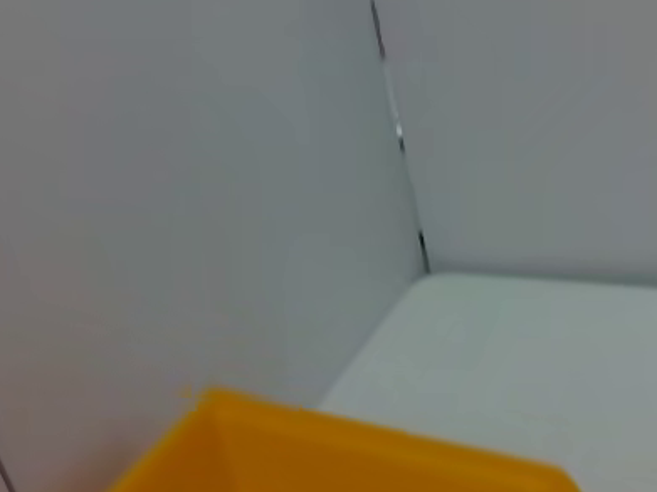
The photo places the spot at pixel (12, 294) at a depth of 0.455 metres.
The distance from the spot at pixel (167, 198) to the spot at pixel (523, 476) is 0.241 metres.
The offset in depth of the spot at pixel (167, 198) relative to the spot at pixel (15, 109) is 0.090 metres.
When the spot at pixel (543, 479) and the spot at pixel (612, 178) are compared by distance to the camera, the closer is the spot at pixel (543, 479).
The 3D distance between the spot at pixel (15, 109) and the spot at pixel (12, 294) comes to 0.083 metres.
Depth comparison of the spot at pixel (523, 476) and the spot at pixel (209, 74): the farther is the spot at pixel (209, 74).
